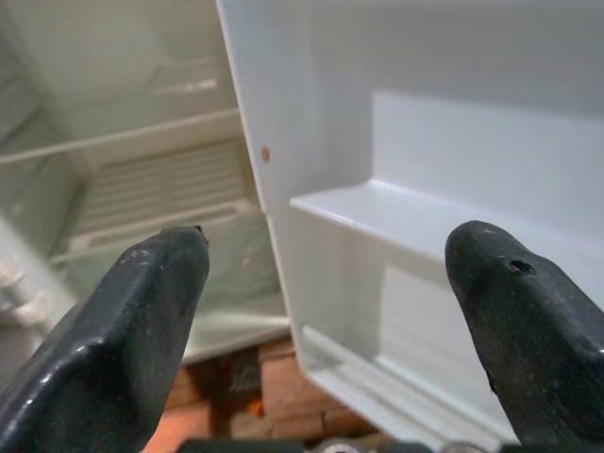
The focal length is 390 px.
Along the camera's viewing axis, the spot at pixel x=511, y=245 is 0.085 meters out.
The spot at pixel x=502, y=340 appears at a camera distance of 0.078 meters.
The distance from the camera to the spot at pixel x=178, y=275 is 0.081 meters.
